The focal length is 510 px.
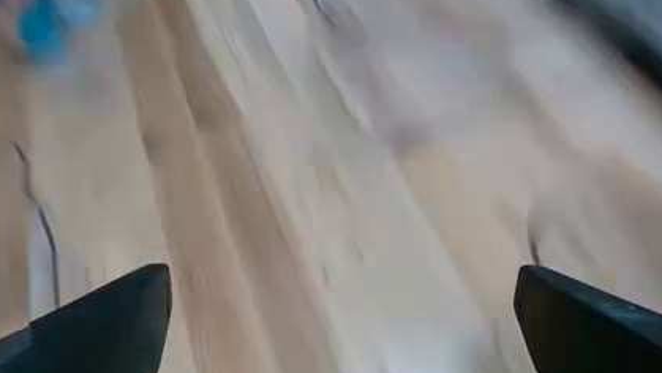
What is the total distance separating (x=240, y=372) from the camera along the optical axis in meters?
0.298

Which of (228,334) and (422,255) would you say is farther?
(422,255)

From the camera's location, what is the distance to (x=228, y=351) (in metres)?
0.306

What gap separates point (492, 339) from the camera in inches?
12.22

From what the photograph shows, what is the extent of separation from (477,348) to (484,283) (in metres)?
0.043

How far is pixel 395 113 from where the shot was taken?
41.9cm

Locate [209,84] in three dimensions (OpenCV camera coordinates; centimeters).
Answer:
(-10.6, -8.8, 44.2)

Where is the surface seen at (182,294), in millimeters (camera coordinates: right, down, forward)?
(-97, 71, 327)

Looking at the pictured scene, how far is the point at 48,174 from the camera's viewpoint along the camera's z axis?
0.386m

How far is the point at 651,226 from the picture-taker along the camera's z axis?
1.166 ft

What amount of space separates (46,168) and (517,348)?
0.361 meters

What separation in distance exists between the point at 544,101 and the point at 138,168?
1.070 ft

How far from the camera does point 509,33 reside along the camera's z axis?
475 mm

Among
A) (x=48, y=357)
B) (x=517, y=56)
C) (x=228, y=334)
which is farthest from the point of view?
(x=517, y=56)

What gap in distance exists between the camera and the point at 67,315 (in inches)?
2.98

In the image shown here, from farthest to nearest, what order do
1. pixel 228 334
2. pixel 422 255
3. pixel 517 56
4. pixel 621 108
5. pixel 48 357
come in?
pixel 517 56, pixel 621 108, pixel 422 255, pixel 228 334, pixel 48 357

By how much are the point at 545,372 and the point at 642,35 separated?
1.446 feet

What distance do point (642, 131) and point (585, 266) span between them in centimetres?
13.4

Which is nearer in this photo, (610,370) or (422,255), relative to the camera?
(610,370)

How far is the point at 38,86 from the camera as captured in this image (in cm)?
44.4

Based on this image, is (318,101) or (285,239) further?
(318,101)

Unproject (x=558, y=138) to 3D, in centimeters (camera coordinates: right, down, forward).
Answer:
(17.2, -3.6, 40.2)

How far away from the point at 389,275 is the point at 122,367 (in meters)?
0.266
